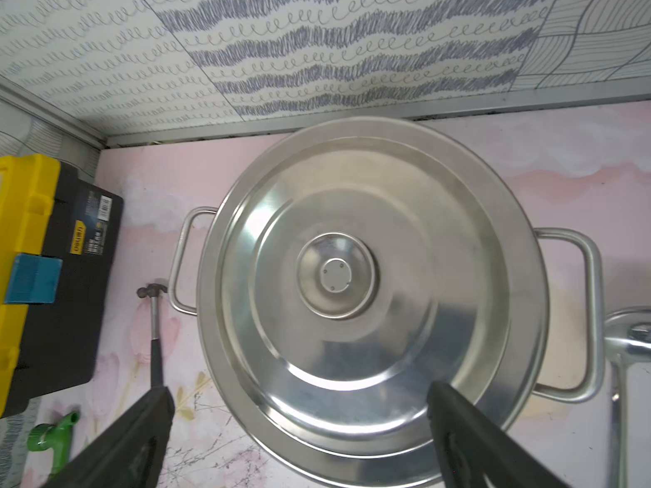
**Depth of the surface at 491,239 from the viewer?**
~0.209 m

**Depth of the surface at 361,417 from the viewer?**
~0.206 m

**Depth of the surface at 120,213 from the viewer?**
~0.516 m

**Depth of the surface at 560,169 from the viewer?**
~0.361 m

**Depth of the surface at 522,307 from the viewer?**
~0.197 m

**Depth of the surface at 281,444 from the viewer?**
~0.213 m

